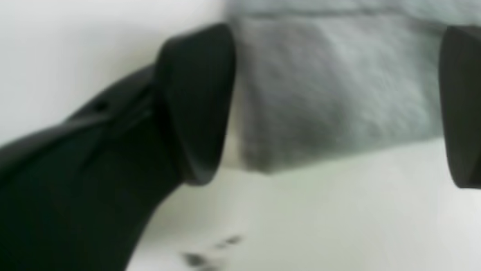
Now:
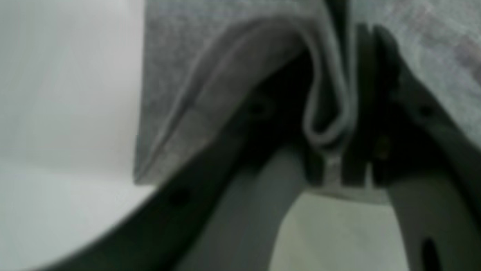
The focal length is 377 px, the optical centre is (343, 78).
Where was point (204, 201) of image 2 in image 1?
on the gripper
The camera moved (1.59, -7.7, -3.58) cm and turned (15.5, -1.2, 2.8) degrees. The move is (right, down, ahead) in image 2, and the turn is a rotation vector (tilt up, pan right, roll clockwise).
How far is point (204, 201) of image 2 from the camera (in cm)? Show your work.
Same point in image 1: it moves with the camera, so can't triangulate
Estimated depth ≈ 6.2 cm
